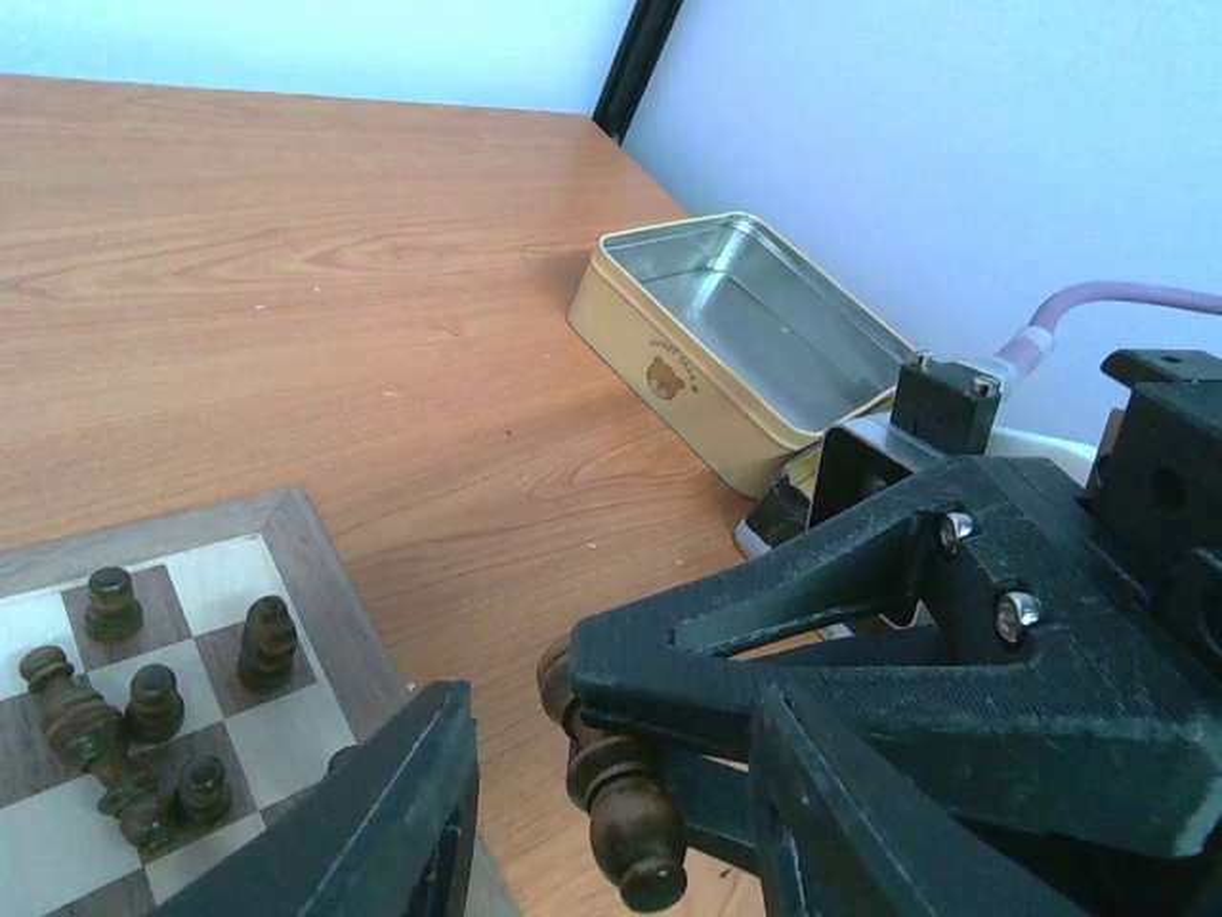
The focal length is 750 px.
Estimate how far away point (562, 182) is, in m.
0.61
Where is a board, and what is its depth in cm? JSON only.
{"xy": [197, 564], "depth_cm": 25.9}
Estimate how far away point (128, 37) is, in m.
0.48
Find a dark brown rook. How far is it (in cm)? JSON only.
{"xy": [111, 616], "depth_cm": 22.4}
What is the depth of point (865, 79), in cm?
59.2
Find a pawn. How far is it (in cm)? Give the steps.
Pixel: (155, 711)
Edges: (128, 703), (184, 703)
Size in pixels = 184 − 128 = 56 px
Real size ≈ 1.5 cm
Depth = focal length × real size ÷ size in pixels = 750 × 1.5 ÷ 56 = 20.1 cm
